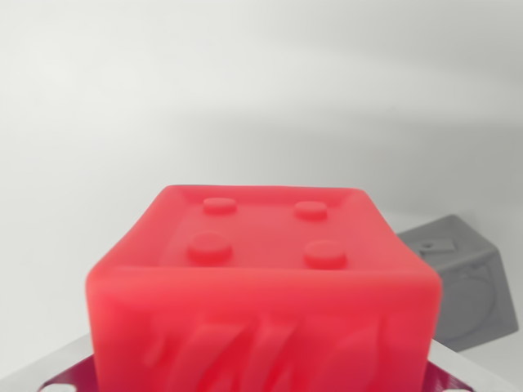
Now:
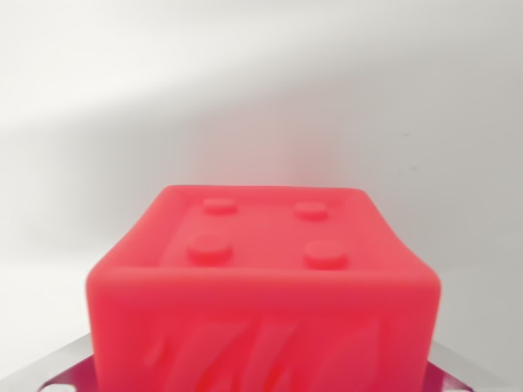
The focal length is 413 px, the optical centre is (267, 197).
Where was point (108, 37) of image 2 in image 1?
out of view
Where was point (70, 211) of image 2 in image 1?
out of view
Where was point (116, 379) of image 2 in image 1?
moved
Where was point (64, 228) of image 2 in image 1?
out of view
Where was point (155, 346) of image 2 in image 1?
moved
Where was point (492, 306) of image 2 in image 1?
[194, 157]
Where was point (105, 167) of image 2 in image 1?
out of view
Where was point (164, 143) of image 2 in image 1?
out of view
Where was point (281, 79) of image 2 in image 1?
out of view
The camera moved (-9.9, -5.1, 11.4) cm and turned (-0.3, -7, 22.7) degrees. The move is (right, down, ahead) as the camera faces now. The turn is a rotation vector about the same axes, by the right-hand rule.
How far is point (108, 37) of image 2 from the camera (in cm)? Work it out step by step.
Match in image 1: out of view, so can't triangulate
Depth ≈ 12.0 cm
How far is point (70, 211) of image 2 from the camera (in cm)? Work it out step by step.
Match in image 1: out of view, so can't triangulate
Depth ≈ 13.5 cm
